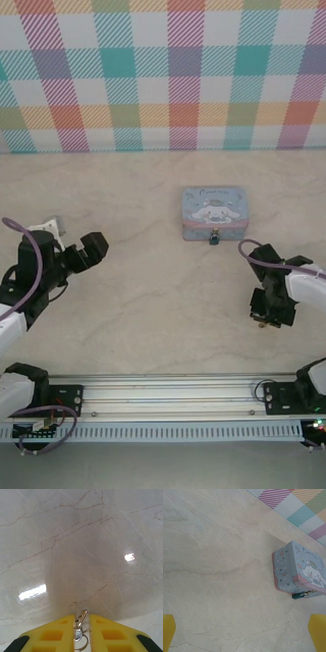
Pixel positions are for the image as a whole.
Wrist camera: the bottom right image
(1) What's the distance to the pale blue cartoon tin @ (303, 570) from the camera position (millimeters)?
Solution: 350 millimeters.
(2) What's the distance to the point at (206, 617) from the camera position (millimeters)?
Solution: 232 millimeters.
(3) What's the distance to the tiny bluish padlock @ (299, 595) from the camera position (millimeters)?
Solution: 391 millimeters.
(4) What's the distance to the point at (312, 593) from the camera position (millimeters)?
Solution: 398 millimeters.
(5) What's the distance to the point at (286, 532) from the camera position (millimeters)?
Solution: 535 millimeters.
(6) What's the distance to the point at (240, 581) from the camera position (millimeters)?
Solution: 306 millimeters.
